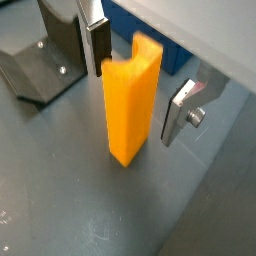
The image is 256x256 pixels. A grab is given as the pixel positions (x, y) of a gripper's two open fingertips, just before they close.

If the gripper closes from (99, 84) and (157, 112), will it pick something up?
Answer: Yes

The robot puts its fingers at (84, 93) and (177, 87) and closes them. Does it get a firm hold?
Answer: Yes

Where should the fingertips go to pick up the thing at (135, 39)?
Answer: [[100, 80], [163, 113]]

